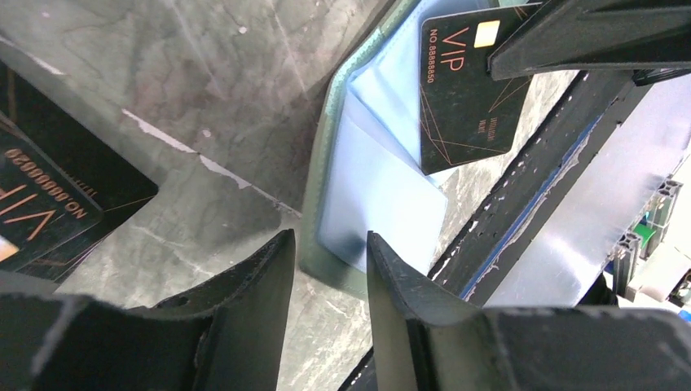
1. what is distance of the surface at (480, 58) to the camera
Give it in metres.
Looks like 0.151 metres.
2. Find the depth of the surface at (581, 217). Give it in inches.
The surface at (581, 217) sits about 16.7 inches away.
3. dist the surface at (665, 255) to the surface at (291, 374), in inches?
They're about 37.9 inches apart.
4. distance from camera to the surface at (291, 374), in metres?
The camera is 0.219 metres from the surface at (291, 374).
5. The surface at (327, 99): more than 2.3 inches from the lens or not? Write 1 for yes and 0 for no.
1
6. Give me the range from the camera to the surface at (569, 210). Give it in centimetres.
About 38.0 centimetres from the camera.
